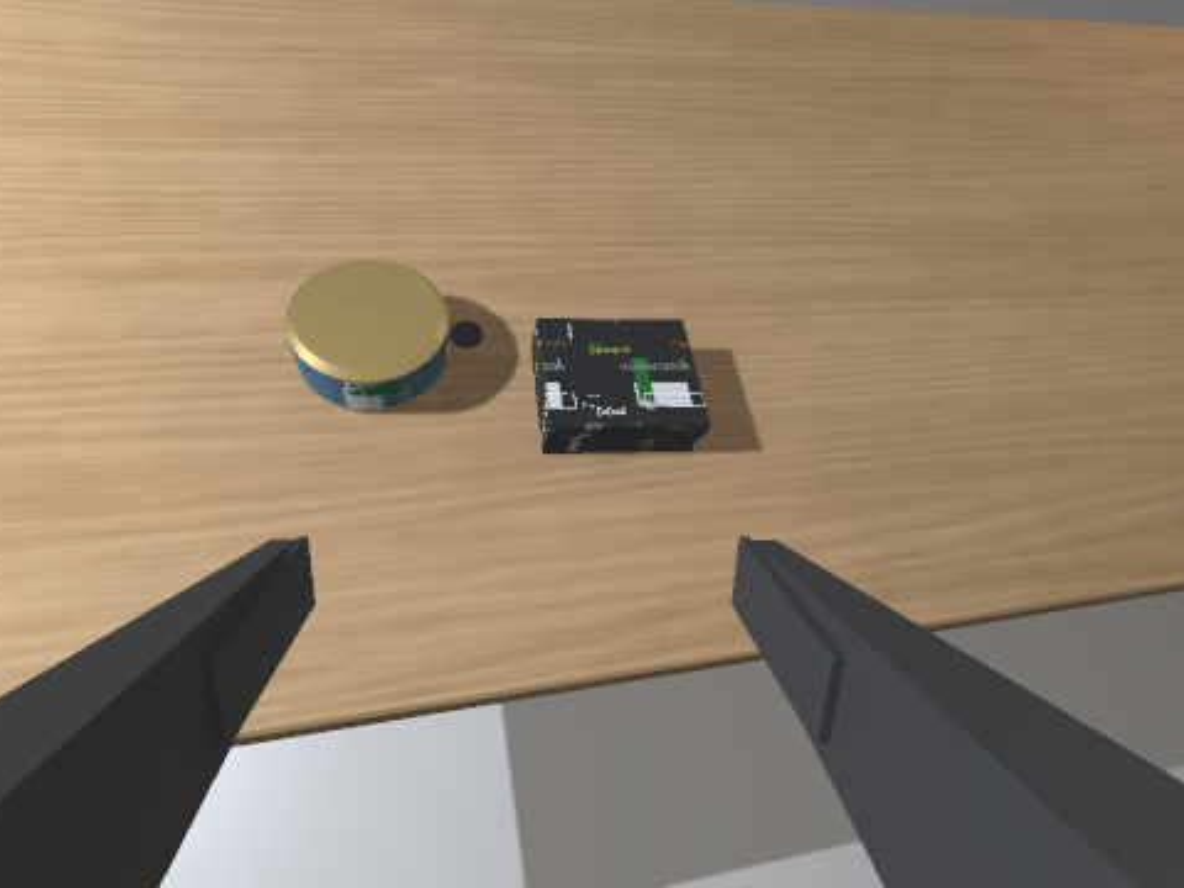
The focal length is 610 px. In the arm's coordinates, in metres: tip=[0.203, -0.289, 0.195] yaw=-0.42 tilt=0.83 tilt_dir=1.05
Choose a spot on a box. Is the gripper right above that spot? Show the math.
Box: pixel (615, 386)
Spot straight below the gripper: (482, 696)
Offset right in the picture ≈ 0.064 m
Offset up in the picture ≈ 0.151 m
Picture right, in the arm's axes = (cos(yaw), sin(yaw)) = (cos(-0.42), sin(-0.42)) = (0.913, -0.408)
Picture up, in the arm's axes = (-sin(yaw), cos(yaw)) = (0.408, 0.913)
Move = offset right * picture right + offset up * picture up = 0.064 * (0.913, -0.408) + 0.151 * (0.408, 0.913) = (0.120, 0.112) m
Goal = tip + move = (0.203, -0.289) + (0.120, 0.112) = (0.323, -0.177) m
Length of the move = sqrt(0.120^2 + 0.112^2) = 0.164 m
Lined up (within 0.02 m)? 0.164 >= 0.02, so no
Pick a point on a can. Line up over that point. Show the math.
Can: pixel (368, 334)
Spot straight below the gripper: (482, 696)
Offset right in the picture ≈ -0.067 m
Offset up in the picture ≈ 0.170 m
Picture right, in the arm's axes = (cos(yaw), sin(yaw)) = (cos(-0.42), sin(-0.42)) = (0.913, -0.408)
Picture up, in the arm's axes = (-sin(yaw), cos(yaw)) = (0.408, 0.913)
Move = offset right * picture right + offset up * picture up = -0.067 * (0.913, -0.408) + 0.170 * (0.408, 0.913) = (0.008, 0.183) m
Goal = tip + move = (0.203, -0.289) + (0.008, 0.183) = (0.211, -0.106) m
Length of the move = sqrt(0.008^2 + 0.183^2) = 0.183 m
Lined up already (within 0.02 m)? 0.183 >= 0.02, so no
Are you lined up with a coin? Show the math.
Coin: pixel (467, 334)
Spot straight below the gripper: (482, 696)
Offset right in the picture ≈ -0.016 m
Offset up in the picture ≈ 0.203 m
Picture right, in the arm's axes = (cos(yaw), sin(yaw)) = (cos(-0.42), sin(-0.42)) = (0.913, -0.408)
Picture up, in the arm's axes = (-sin(yaw), cos(yaw)) = (0.408, 0.913)
Move = offset right * picture right + offset up * picture up = -0.016 * (0.913, -0.408) + 0.203 * (0.408, 0.913) = (0.068, 0.192) m
Goal = tip + move = (0.203, -0.289) + (0.068, 0.192) = (0.271, -0.097) m
Length of the move = sqrt(0.068^2 + 0.192^2) = 0.204 m
Lined up (within 0.02 m)? 0.204 >= 0.02, so no
